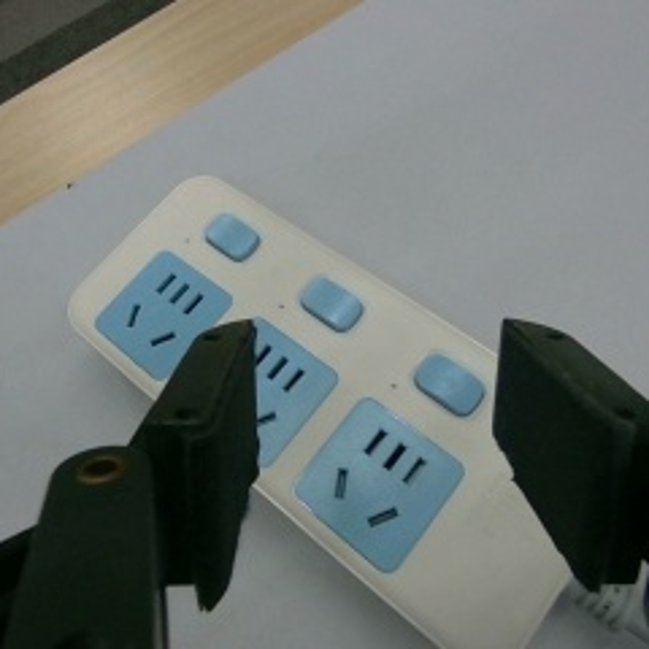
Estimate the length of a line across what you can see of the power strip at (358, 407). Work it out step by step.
True size ≈ 16.4 cm
Opposite edges: (142, 222), (563, 583)
Apparent size = √((563 − 142)² + (583 − 222)²) = 555 px
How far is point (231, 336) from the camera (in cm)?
9.6
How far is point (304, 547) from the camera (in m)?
0.178
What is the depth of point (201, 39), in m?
0.309
